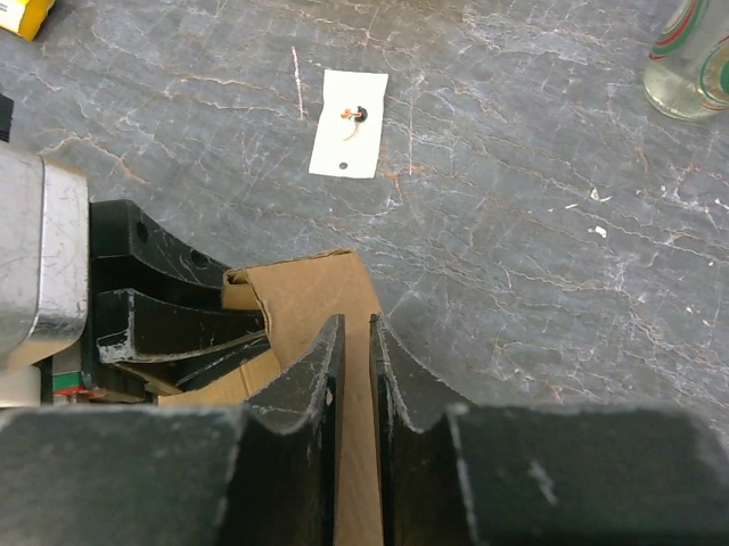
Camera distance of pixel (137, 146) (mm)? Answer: 318 millimetres
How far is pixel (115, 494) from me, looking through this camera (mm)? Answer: 30 millimetres
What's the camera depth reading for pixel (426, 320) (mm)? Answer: 260 millimetres
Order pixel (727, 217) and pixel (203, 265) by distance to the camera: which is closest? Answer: pixel (203, 265)
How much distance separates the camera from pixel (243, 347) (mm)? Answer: 181 millimetres
